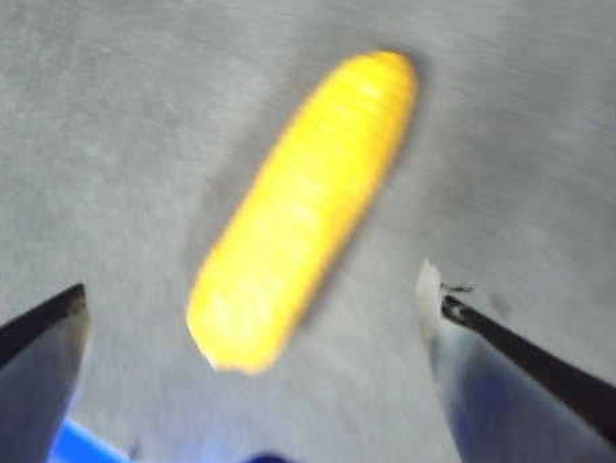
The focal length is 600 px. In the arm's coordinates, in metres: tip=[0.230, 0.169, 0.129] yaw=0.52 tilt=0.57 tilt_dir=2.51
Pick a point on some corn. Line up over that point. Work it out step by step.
Corn: pixel (305, 211)
Going straight down, the gripper lands at: (330, 287)
Error right in the picture ≈ -0.004 m
Error up in the picture ≈ 0.029 m
Picture right, in the arm's axes = (cos(yaw), sin(yaw)) = (cos(0.52), sin(0.52)) = (0.868, 0.497)
Picture up, in the arm's axes = (-sin(yaw), cos(yaw)) = (-0.497, 0.868)
Move = error right × picture right + error up × picture up = -0.004 × (0.868, 0.497) + 0.029 × (-0.497, 0.868) = (-0.018, 0.023) m
Goal = tip + move = (0.230, 0.169) + (-0.018, 0.023) = (0.212, 0.192) m
Length of the move = √((-0.018)² + 0.023²) = 0.029 m
Already lined up (within 0.02 m)? 0.029 ≥ 0.02, so no
